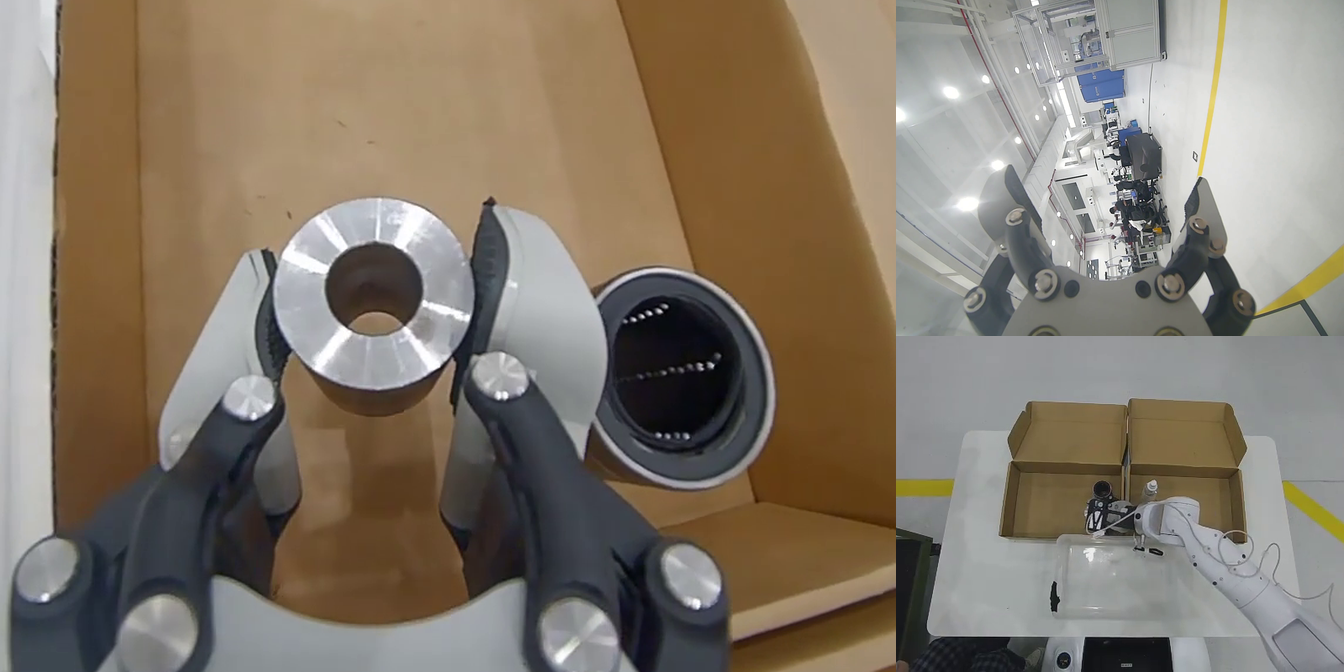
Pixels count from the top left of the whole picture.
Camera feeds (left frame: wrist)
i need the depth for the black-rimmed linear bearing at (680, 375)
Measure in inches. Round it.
6 inches
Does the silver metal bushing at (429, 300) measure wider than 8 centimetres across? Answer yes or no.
no
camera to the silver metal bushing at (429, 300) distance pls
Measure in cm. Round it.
11 centimetres
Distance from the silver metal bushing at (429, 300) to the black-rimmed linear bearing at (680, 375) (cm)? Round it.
8 centimetres
